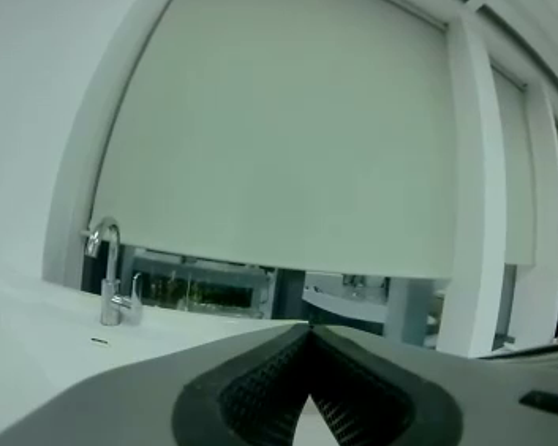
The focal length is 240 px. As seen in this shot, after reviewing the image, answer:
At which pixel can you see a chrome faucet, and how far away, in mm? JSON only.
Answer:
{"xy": [109, 275], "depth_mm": 502}

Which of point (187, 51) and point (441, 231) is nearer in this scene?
point (187, 51)

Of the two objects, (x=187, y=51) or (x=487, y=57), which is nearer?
(x=187, y=51)

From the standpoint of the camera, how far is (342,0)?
922 mm

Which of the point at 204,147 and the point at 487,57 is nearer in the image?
the point at 204,147

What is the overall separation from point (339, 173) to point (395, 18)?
1065mm

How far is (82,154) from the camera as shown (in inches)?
24.92

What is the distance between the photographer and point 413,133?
3.152 feet

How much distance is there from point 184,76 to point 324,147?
1.958ft

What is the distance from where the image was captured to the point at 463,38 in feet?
3.143

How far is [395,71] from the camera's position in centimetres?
95.9

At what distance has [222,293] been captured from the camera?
1.358 m

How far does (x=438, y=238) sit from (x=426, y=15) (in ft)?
4.649

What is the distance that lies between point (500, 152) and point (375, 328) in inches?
52.03

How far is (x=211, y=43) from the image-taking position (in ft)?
2.607

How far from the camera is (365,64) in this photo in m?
0.926

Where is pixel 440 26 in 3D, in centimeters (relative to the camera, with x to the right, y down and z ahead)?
(102.1, -127.8, 105.2)

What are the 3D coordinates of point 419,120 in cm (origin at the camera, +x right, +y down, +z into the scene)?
(67.3, -49.1, 97.4)
